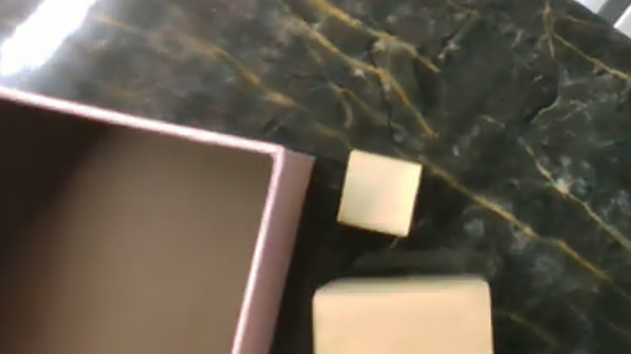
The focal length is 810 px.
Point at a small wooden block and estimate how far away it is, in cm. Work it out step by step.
Location: (405, 345)
Edge pixels: (314, 352), (490, 345)
Apparent span = √((490 - 314)² + (352 - 345)²) = 176 px
Physical span ≈ 5.9 cm
Distance from the camera = focal length × physical span / apparent span = 810 × 5.9 / 176 = 27.2 cm
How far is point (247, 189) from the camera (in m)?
0.36
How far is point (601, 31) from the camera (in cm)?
36.0
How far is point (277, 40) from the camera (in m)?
0.36
